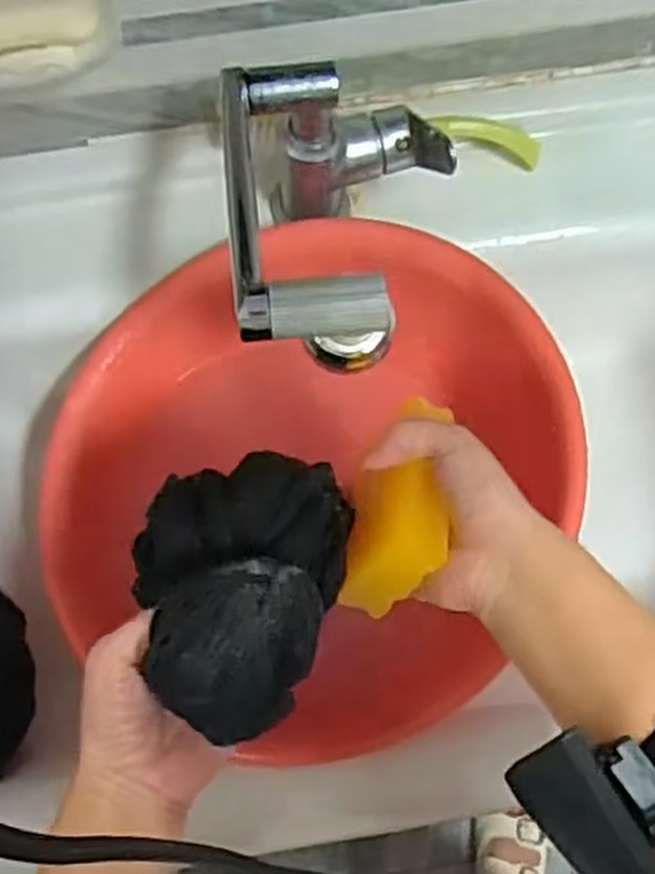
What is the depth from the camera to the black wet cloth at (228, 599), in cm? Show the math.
Opposite edges: (249, 453), (249, 741)
Actual size parallel to the image plane ≈ 13.9 cm
Apparent size = 741 - 453 = 288 px
Focal length ≈ 910 px
Depth = focal length × actual size / apparent size = 910 × 13.9 / 288 = 43.9 cm
